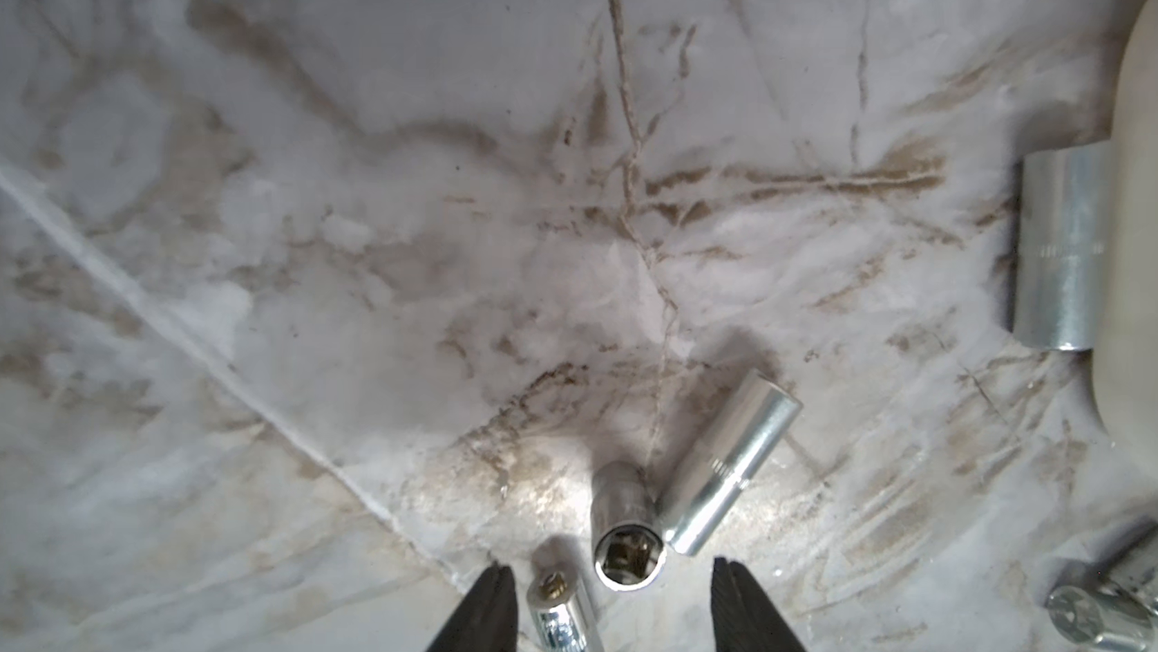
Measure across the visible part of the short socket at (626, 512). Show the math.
Actual size ≈ 3.1 cm
Edge pixels: (622, 461), (633, 590)
Size in the image = √((633 - 622)² + (590 - 461)²) = 129 px
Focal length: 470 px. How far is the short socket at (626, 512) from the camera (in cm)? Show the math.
Distance = focal length · actual size / size in the image = 470 · 3.1 / 129 = 11.3 cm
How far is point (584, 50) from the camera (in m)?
0.11
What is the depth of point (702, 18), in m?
0.11
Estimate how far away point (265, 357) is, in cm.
11.7
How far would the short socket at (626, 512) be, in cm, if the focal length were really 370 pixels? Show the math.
Distance = focal length · actual size / size in the image = 370 · 3.1 / 129 = 8.9 cm
